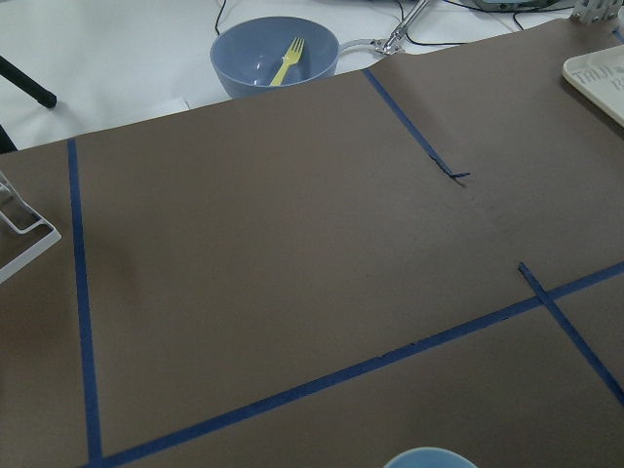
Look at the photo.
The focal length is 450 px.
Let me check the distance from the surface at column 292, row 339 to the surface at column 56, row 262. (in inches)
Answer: 9.9 inches
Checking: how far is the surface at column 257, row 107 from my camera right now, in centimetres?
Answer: 58.9 centimetres
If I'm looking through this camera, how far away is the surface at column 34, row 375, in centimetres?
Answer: 38.0 centimetres
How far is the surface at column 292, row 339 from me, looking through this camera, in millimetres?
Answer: 397 millimetres
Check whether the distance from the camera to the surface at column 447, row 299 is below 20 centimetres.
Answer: no
